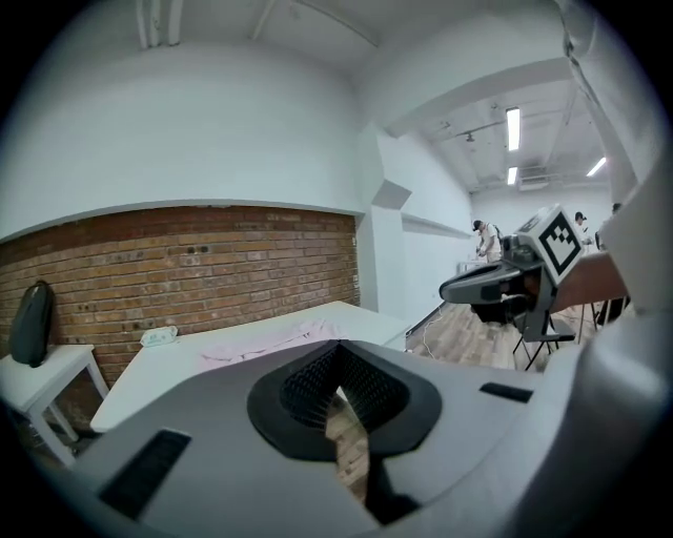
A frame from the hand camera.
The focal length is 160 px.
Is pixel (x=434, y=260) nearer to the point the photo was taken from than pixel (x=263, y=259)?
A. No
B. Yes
A
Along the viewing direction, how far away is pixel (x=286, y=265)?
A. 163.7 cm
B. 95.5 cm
B
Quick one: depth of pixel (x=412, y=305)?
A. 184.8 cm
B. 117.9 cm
A
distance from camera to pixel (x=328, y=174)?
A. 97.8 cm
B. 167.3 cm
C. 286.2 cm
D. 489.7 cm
A
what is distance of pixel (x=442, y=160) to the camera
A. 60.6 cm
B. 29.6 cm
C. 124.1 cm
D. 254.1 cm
D
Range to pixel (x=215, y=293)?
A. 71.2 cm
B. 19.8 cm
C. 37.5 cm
A
